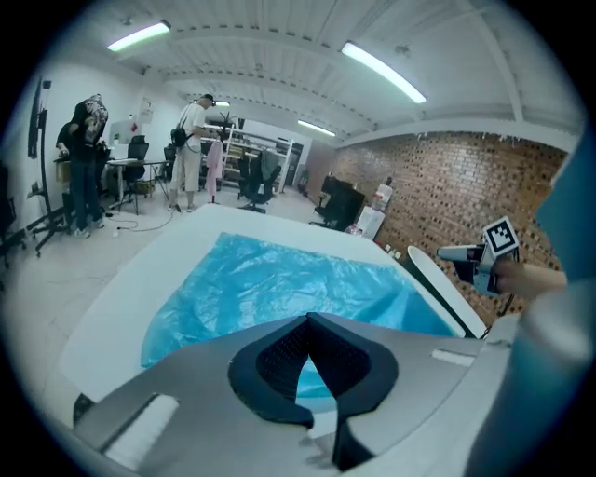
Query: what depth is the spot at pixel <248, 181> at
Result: Roughly 2.08 m.
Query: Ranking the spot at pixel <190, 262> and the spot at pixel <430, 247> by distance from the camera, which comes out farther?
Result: The spot at pixel <430, 247>.
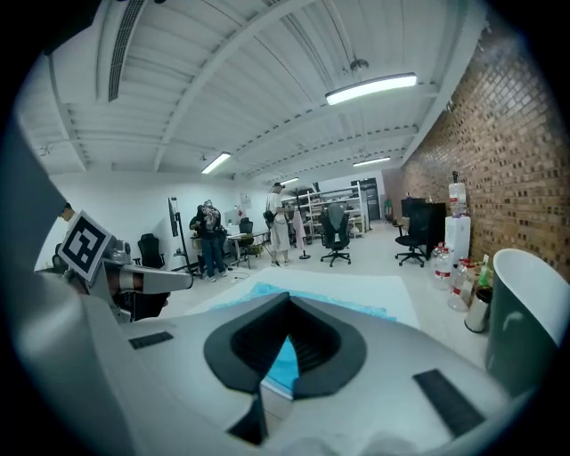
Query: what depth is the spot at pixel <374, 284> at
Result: Roughly 0.50 m.
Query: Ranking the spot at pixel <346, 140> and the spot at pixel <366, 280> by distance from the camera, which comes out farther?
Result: The spot at pixel <346, 140>.
